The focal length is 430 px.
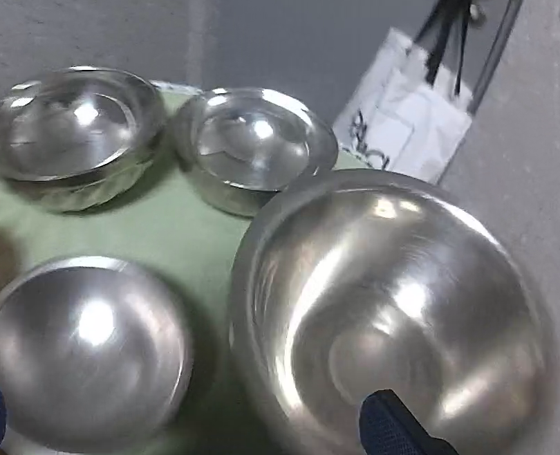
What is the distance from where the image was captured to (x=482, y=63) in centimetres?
70.7

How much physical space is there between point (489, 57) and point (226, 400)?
757mm

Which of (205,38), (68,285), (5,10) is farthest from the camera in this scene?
(205,38)

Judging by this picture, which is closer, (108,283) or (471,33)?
(108,283)

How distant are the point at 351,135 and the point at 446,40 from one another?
0.335 metres

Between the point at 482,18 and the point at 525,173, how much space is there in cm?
29.4

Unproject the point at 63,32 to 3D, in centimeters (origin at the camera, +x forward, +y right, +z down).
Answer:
(85.0, -48.9, -49.1)

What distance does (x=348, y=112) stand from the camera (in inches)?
38.67

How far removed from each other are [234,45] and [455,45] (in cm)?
60.9

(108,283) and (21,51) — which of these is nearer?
(108,283)

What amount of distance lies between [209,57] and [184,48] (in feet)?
0.351

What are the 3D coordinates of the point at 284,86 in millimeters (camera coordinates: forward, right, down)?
(1065, 24, -365)

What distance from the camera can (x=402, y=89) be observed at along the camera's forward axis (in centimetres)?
83.1

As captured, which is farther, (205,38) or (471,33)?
(205,38)

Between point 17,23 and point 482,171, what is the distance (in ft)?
3.396

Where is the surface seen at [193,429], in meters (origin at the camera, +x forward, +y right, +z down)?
(0.246, -0.052, 0.130)

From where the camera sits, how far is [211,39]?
112.8 centimetres

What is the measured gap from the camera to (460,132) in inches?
31.03

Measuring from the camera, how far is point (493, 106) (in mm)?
725

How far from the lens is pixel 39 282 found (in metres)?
0.244

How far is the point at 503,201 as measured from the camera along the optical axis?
2.542 feet

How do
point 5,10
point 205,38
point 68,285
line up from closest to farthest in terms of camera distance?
1. point 68,285
2. point 5,10
3. point 205,38

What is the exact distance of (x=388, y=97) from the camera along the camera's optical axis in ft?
2.815
